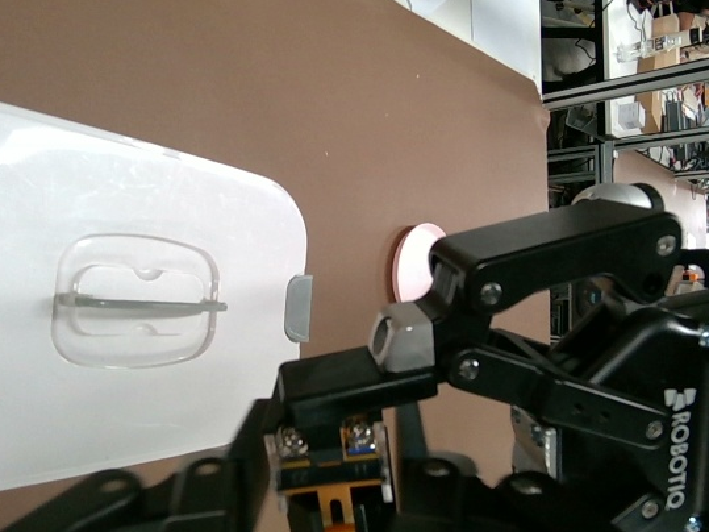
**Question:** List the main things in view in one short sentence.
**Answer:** A black robotic gripper, a white lid with a handle, a pale pink round object and a brown table surface are in view, with cluttered shelves behind.

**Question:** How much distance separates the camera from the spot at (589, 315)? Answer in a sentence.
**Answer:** Seen from the camera, the spot at (589, 315) lies at a depth of 15.0 centimetres.

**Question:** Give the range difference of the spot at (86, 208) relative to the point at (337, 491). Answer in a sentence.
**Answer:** Along the optical axis, the spot at (86, 208) is offset behind the point at (337, 491) by 22.3 centimetres.

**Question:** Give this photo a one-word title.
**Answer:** Robotics

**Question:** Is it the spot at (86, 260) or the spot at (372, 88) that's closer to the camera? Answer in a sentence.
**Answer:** Measured from the camera, the closer of the spot at (86, 260) and the spot at (372, 88) is the spot at (86, 260).

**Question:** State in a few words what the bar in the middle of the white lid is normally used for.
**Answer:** Lifting or carrying it

